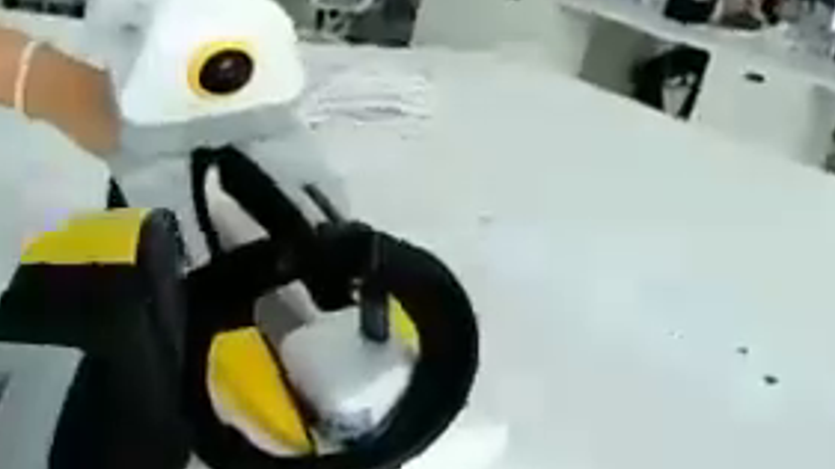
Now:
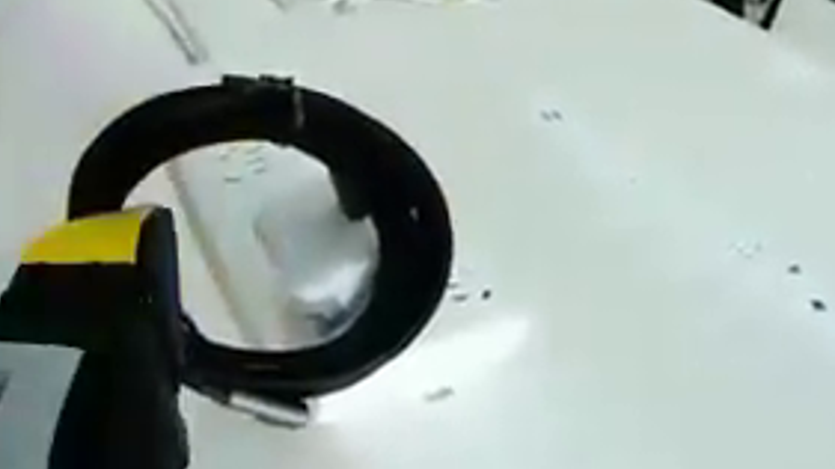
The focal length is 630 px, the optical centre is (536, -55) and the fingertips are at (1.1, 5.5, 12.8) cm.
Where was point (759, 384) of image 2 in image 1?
[731, 455]
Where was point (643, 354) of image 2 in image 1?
[619, 441]
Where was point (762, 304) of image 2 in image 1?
[726, 386]
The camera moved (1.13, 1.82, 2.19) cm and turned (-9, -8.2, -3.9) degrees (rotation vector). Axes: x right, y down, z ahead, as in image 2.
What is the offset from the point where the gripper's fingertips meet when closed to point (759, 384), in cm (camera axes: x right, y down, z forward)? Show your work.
In image 1: (731, 455)
Lens distortion: too large to triangulate
Estimated depth: about 21.9 cm
Right of the camera: about 10.0 cm
Down from the camera: about 19.8 cm
Offset = (right, down, depth) - fingertips = (10.0, 19.8, 21.9) - (1.1, 5.5, 12.8) = (8.9, 14.3, 9.1) cm
Between the fingers? no
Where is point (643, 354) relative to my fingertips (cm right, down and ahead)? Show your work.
In image 1: (619, 441)
Lens distortion: too large to triangulate
Estimated depth: about 22.9 cm
Right of the camera: about 4.6 cm
Down from the camera: about 17.8 cm
Offset = (right, down, depth) - fingertips = (4.6, 17.8, 22.9) - (1.1, 5.5, 12.8) = (3.5, 12.3, 10.1) cm
Between the fingers? no
